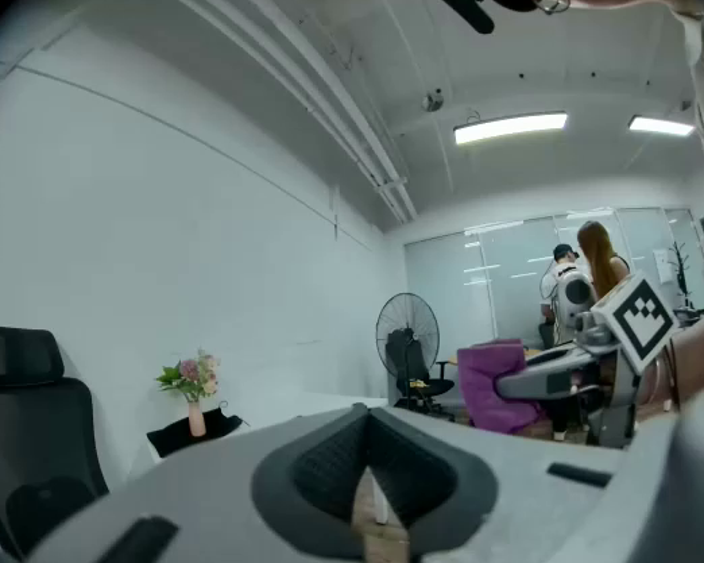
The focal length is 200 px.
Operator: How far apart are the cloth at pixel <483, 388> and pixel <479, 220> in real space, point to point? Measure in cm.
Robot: ~281.4 cm
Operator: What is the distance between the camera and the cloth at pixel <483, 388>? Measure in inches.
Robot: ~6.4 in
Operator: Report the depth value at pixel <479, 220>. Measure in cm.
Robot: ~234.5 cm
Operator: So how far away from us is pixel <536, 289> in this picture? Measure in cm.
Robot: ~185.8 cm
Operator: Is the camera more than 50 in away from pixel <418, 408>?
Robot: yes
